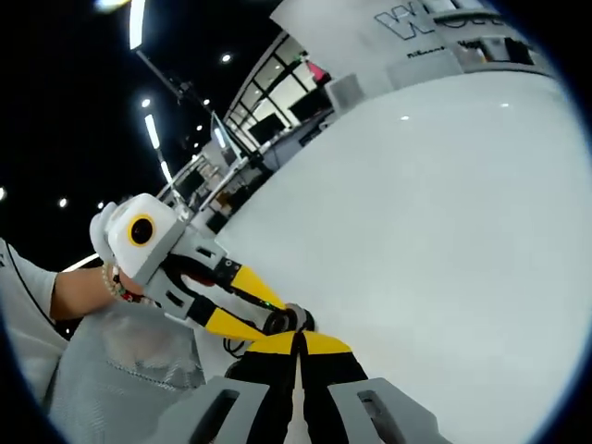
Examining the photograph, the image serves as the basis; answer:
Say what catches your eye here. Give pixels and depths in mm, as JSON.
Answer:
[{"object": "wheel", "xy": [279, 320], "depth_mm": 138}]

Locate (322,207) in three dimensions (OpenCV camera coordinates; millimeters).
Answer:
(34, -39, 273)

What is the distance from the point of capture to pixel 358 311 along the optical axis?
0.13 m

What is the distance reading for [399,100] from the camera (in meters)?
0.49

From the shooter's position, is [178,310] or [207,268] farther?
[207,268]

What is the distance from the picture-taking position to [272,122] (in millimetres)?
2413

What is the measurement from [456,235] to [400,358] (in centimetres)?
9.5

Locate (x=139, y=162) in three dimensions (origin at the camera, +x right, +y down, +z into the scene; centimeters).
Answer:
(-321.7, -146.9, 276.7)

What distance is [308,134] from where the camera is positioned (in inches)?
75.83

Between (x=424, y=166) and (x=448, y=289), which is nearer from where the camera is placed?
(x=448, y=289)

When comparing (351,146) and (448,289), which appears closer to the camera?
(448,289)

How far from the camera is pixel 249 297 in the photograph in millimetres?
147

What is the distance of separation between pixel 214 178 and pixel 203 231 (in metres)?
1.26

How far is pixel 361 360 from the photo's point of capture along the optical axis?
0.322ft

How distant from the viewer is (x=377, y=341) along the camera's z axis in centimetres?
10.1

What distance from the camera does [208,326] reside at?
12.6 centimetres

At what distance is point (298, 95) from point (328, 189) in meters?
3.50

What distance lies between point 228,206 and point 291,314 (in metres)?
3.96
